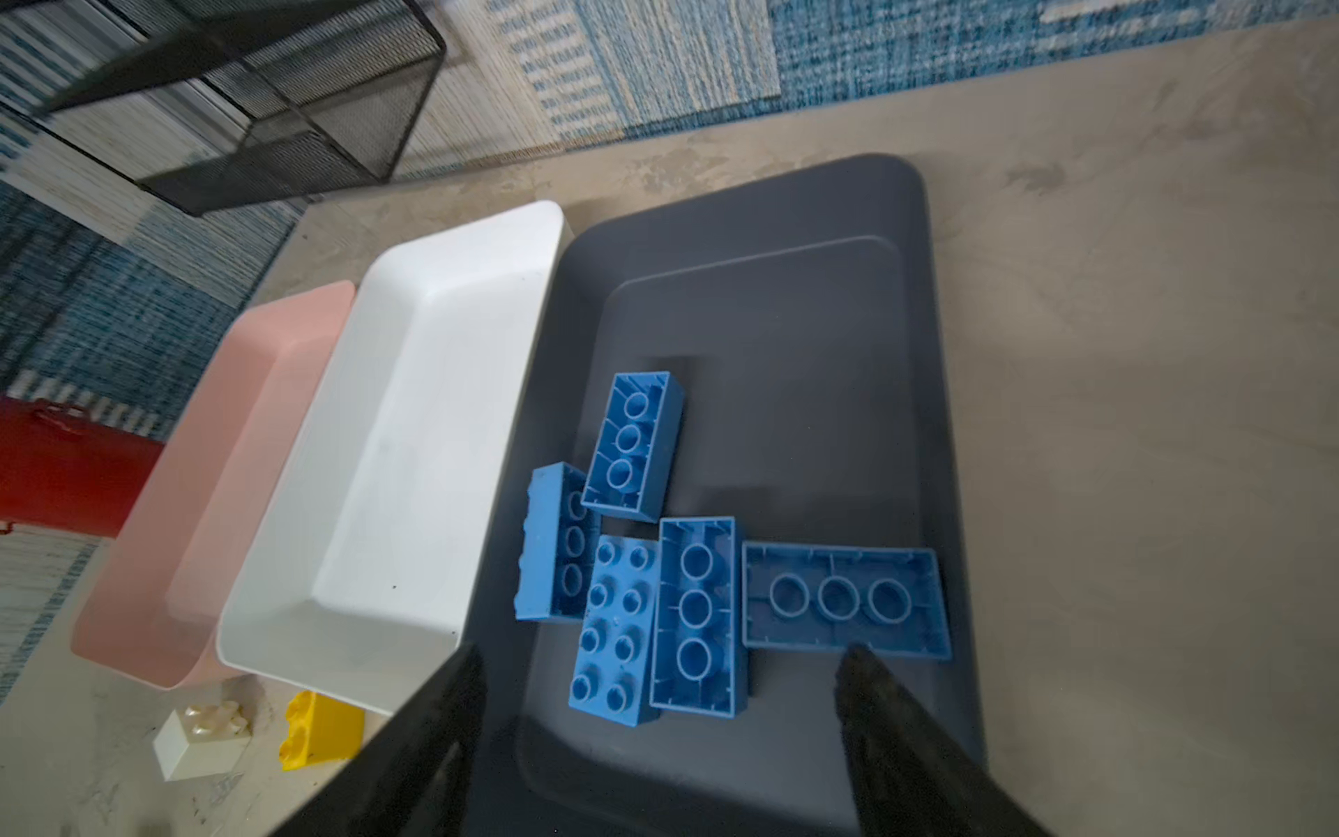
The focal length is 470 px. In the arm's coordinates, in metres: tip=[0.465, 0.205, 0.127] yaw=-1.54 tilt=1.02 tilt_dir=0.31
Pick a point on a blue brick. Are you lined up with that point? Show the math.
Blue brick: pixel (611, 690)
Going straight down, the gripper lands at: (770, 684)
Error right in the picture ≈ -0.056 m
Error up in the picture ≈ -0.001 m
Picture right, in the arm's axes = (cos(yaw), sin(yaw)) = (cos(-1.54), sin(-1.54)) = (0.031, -1.000)
Picture up, in the arm's axes = (-sin(yaw), cos(yaw)) = (1.000, 0.031)
Move = error right * picture right + error up * picture up = -0.056 * (0.031, -1.000) + (-0.001) * (1.000, 0.031) = (-0.003, 0.056) m
Goal = tip + move = (0.465, 0.205) + (-0.003, 0.056) = (0.462, 0.261) m
Length of the move = sqrt((-0.003)^2 + 0.056^2) = 0.056 m
Lined up (within 0.02 m)? 0.056 >= 0.02, so no
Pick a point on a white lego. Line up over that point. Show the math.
White lego: pixel (202, 739)
Going straight down, the gripper lands at: (770, 684)
Error right in the picture ≈ -0.317 m
Error up in the picture ≈ -0.024 m
Picture right, in the arm's axes = (cos(yaw), sin(yaw)) = (cos(-1.54), sin(-1.54)) = (0.031, -1.000)
Picture up, in the arm's axes = (-sin(yaw), cos(yaw)) = (1.000, 0.031)
Move = error right * picture right + error up * picture up = -0.317 * (0.031, -1.000) + (-0.024) * (1.000, 0.031) = (-0.034, 0.316) m
Goal = tip + move = (0.465, 0.205) + (-0.034, 0.316) = (0.431, 0.521) m
Length of the move = sqrt((-0.034)^2 + 0.316^2) = 0.318 m
Lined up before moving (within 0.02 m)? 0.318 >= 0.02, so no
